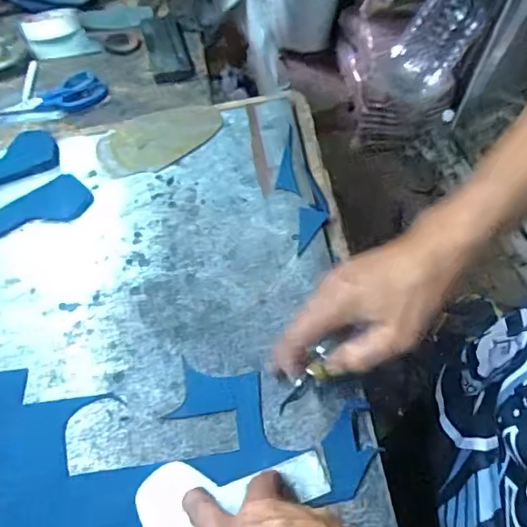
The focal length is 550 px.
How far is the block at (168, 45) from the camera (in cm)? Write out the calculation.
Opposite edges: (155, 16), (177, 83)
True span ≈ 10.2 cm
Span in the image = √((177 - 155)² + (83 - 16)²) = 71 px
Depth = focal length · true span / span in the image = 550 · 10.2 / 71 = 79.0 cm
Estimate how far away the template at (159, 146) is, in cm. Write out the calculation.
Opposite edges: (97, 157), (222, 126)
True span ≈ 14.8 cm
Span in the image = √((222 - 97)² + (157 - 126)²) = 129 px
Depth = focal length · true span / span in the image = 550 · 14.8 / 129 = 63.1 cm
